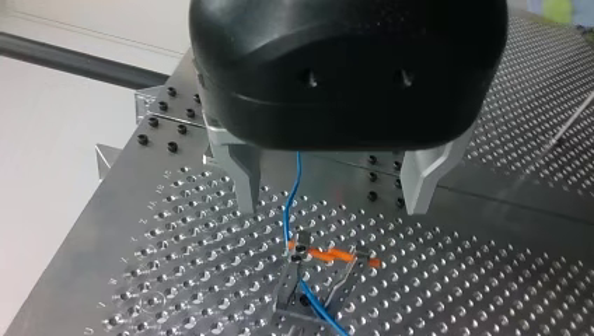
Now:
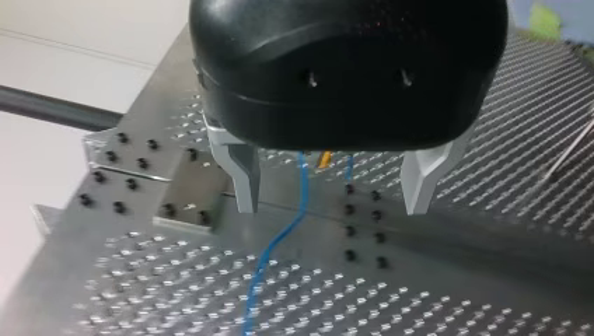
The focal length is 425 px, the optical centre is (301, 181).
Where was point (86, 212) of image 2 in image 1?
[144, 150]
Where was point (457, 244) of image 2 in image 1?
[468, 193]
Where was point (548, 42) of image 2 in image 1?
[560, 26]
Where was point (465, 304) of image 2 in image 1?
[472, 240]
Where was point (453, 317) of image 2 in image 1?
[460, 249]
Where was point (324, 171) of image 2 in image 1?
hidden
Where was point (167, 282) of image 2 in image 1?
[216, 207]
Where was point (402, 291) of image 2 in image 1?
[416, 227]
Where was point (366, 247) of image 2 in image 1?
[386, 190]
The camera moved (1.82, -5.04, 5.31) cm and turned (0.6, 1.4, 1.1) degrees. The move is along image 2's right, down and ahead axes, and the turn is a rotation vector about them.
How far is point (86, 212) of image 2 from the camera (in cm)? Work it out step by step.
Match in image 1: (144, 150)
Lens distortion: small
Corrected for the turn = (144, 150) rotated by (-0.6, -1.4, -1.1) degrees = (132, 157)
Shift in y = 157 − 212 = -55 px
Pixels from centre = 157 − 181 = -24 px
Depth = (focal length × move down − pixels from centre × move ahead) / shift = (425 × (-5.04) − (-24) × 5.31) / (-55) = (-2142 − (-127.44)) / (-55) = -2014.56 / (-55) = 36.6 cm
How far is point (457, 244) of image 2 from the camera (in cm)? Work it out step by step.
Match in image 1: (468, 193)
Lens distortion: small
Corrected for the turn = (468, 193) rotated by (-0.6, -1.4, -1.1) degrees = (456, 194)
Shift in y = 194 − 244 = -50 px
Pixels from centre = 194 − 181 = 13 px
Depth = (focal length × move down − pixels from centre × move ahead) / shift = (425 × (-5.04) − 13 × 5.31) / (-50) = (-2142 − 69.03) / (-50) = -2211.03 / (-50) = 44.2 cm
